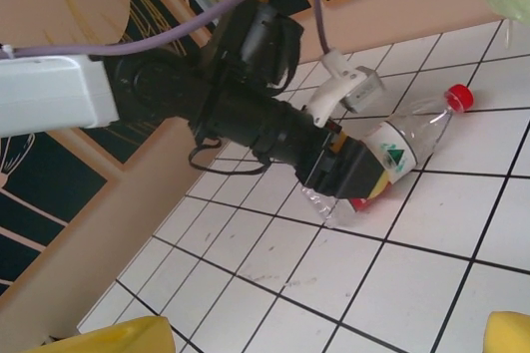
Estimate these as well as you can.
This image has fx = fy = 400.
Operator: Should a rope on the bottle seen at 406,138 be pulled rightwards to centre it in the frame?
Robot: No.
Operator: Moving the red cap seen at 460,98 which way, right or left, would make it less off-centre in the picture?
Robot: Left.
